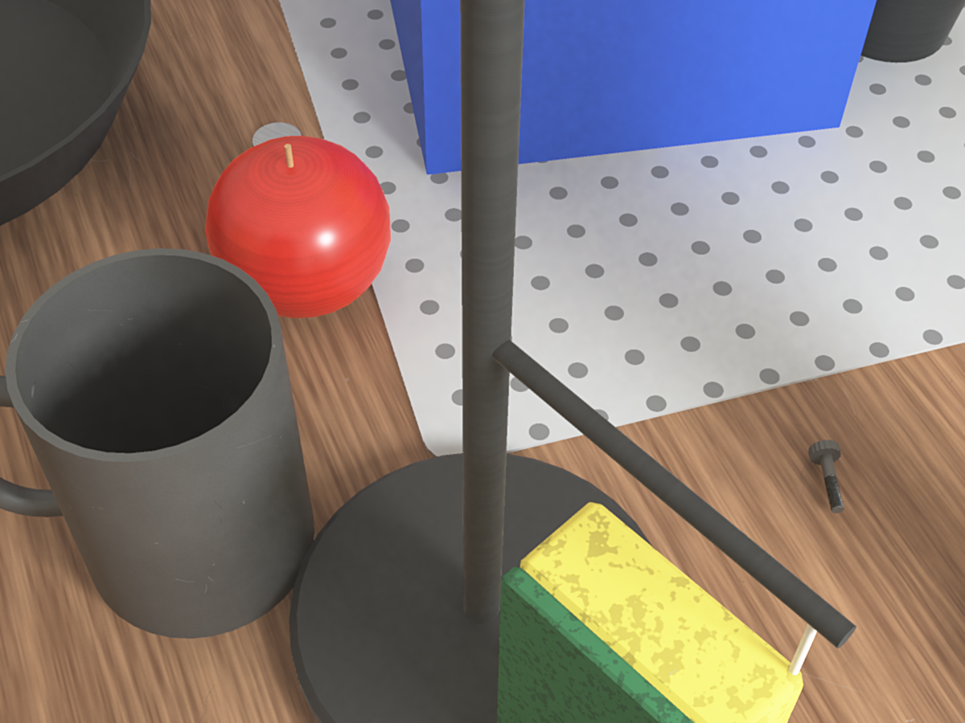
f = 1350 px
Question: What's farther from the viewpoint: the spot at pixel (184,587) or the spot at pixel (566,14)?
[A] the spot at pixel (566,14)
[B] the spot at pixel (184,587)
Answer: A

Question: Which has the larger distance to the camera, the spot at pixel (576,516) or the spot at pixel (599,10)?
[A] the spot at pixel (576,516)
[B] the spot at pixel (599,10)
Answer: B

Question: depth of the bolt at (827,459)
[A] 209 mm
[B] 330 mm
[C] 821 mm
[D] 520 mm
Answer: D

